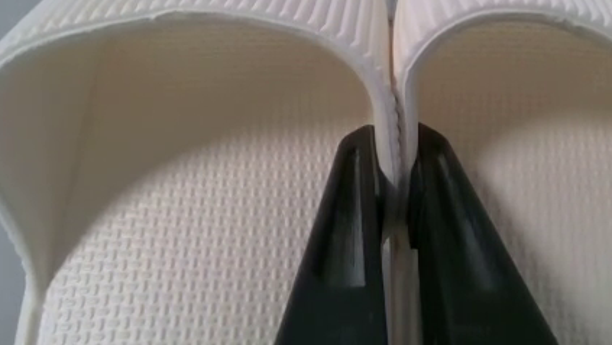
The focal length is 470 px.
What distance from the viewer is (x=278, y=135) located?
0.21 m

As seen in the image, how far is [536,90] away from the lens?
0.18 metres

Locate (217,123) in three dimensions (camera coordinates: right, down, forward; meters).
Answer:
(-0.039, -0.022, 0.216)

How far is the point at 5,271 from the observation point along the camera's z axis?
1.23 m

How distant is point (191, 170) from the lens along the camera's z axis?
0.693 ft

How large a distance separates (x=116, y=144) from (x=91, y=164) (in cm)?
1.2

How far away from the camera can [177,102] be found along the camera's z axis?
213 mm

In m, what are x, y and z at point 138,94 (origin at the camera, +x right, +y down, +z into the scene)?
(-0.071, -0.033, 0.210)

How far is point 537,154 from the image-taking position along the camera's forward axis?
0.614 ft

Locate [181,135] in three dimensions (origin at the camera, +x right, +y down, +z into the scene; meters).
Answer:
(-0.054, -0.016, 0.214)

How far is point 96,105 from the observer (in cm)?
20.6

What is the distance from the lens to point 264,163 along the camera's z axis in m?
0.21

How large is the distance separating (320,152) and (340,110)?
0.067ft

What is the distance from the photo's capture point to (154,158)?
0.691ft

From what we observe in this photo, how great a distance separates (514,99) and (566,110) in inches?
0.91
